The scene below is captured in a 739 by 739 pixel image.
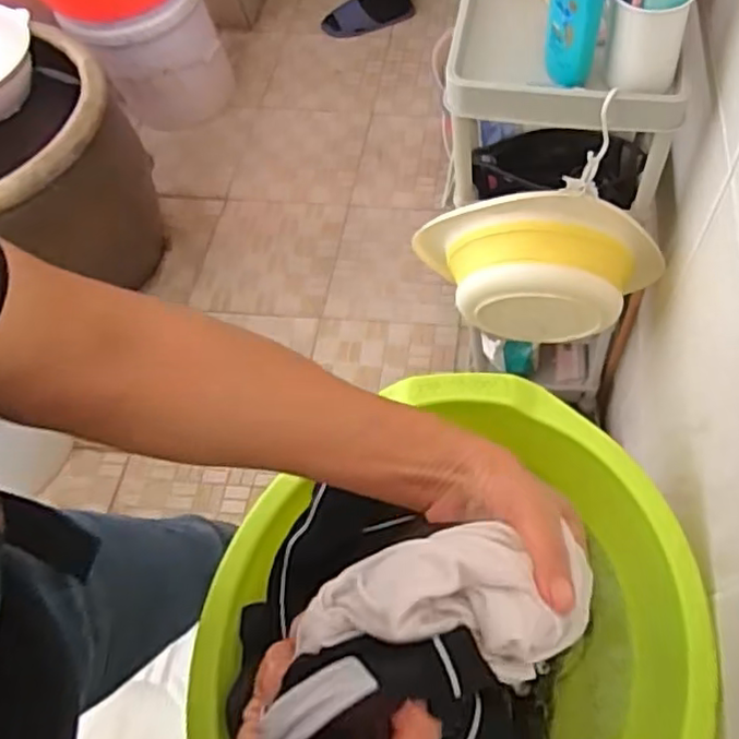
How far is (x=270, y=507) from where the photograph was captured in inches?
28.09

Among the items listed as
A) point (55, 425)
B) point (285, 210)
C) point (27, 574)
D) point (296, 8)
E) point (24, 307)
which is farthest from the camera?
point (296, 8)

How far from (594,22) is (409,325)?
4.139ft

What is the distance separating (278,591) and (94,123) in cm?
96.5

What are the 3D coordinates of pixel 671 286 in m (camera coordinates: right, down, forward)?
(0.356, -0.094, 0.741)

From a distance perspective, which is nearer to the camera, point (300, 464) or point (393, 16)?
point (300, 464)

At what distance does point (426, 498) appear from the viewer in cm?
48.4

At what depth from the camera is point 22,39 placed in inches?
50.82

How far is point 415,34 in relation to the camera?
6.315 feet

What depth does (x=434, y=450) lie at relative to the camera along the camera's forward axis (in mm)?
479

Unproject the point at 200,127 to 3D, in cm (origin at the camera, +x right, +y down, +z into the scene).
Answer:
(-48.3, -72.1, 203.0)

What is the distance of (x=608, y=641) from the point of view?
73.4cm

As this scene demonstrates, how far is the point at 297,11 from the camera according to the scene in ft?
6.895

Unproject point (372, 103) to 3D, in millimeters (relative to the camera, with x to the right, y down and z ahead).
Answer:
(8, -807, 1974)

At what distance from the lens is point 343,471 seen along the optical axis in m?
0.481

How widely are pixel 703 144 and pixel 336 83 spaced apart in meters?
1.639

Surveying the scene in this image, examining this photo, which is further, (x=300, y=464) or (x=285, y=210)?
(x=285, y=210)

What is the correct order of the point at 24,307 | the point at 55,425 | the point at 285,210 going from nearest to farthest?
the point at 24,307, the point at 55,425, the point at 285,210

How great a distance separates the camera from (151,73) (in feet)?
5.659

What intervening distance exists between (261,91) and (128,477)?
46.33 inches

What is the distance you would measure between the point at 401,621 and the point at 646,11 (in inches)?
18.47

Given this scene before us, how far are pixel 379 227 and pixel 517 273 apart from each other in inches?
42.76

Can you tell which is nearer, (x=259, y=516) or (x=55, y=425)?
(x=55, y=425)
